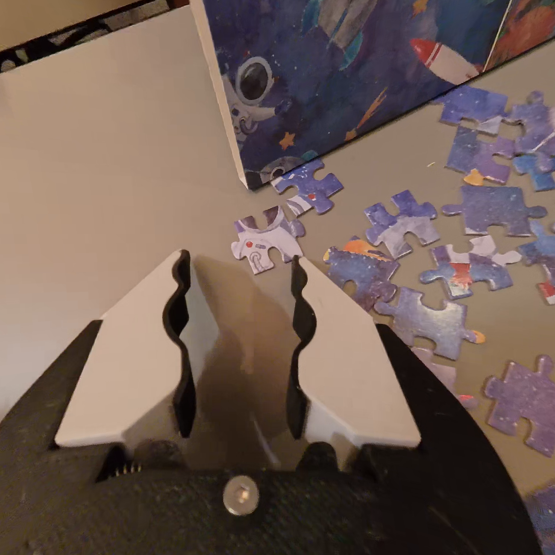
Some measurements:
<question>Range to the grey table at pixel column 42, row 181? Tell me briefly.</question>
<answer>It's roughly 16.1 cm from the lens.</answer>
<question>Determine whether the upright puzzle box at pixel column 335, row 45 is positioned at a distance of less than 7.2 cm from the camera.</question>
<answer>nope</answer>
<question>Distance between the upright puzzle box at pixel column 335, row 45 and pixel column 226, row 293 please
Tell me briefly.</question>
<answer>Around 11.6 cm.</answer>
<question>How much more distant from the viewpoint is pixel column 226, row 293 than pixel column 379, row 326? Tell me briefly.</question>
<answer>Depth difference is 5.6 cm.</answer>
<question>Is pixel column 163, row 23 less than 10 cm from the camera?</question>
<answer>nope</answer>
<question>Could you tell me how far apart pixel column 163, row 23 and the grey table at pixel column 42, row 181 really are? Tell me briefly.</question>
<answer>Close to 12.8 cm.</answer>
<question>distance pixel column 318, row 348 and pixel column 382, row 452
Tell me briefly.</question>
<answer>The distance is about 3.0 cm.</answer>
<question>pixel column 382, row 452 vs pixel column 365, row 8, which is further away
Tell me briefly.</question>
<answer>Pixel column 365, row 8, I'd say.</answer>
